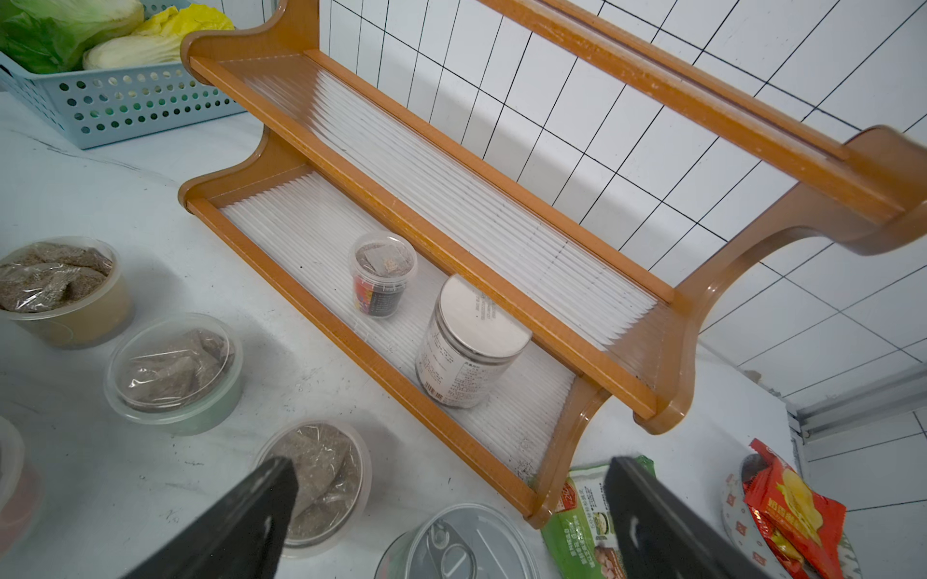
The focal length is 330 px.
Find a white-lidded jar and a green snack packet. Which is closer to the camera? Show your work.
White-lidded jar: pixel (474, 342), depth ≈ 25.1 cm
Green snack packet: pixel (581, 539), depth ≈ 28.6 cm
Compare the depths: 25.1 < 28.6
Answer: white-lidded jar
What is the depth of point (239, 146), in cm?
50.0
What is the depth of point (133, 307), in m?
0.306
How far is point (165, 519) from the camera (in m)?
0.229
